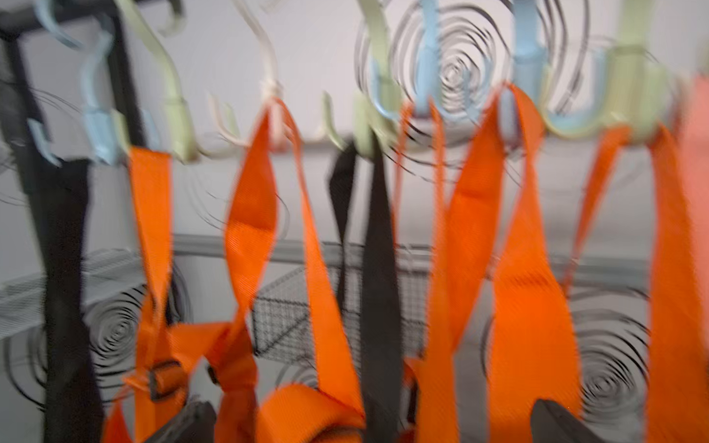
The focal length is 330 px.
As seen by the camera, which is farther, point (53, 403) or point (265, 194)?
point (53, 403)

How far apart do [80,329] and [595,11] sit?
68.2 centimetres

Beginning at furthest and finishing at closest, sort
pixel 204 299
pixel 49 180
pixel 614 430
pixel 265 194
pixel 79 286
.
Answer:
1. pixel 204 299
2. pixel 614 430
3. pixel 79 286
4. pixel 49 180
5. pixel 265 194

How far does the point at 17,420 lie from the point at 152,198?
2.126 feet

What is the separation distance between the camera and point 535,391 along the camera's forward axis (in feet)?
0.56

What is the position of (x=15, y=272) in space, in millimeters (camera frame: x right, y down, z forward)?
(-570, 83, 589)

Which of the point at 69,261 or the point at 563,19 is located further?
the point at 563,19

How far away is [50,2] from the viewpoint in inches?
10.45

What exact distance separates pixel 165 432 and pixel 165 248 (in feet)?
0.60

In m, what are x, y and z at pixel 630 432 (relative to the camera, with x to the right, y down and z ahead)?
(0.419, 0.299, 0.461)

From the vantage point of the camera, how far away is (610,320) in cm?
45.0

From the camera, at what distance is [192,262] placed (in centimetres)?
78.8

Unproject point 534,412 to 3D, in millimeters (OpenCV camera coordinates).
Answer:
(53, 52, 91)

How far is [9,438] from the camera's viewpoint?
0.58m

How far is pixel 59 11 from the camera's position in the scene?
0.891 ft

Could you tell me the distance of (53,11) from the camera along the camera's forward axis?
0.887 feet

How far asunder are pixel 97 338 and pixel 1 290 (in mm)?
195

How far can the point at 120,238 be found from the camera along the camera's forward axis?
29.06 inches

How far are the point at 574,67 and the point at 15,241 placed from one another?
90.1cm

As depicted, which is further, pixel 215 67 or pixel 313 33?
pixel 215 67

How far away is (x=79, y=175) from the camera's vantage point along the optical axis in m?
0.36

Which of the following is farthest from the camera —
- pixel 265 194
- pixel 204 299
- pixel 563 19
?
pixel 204 299

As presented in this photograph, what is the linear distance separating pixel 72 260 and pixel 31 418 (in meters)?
0.47
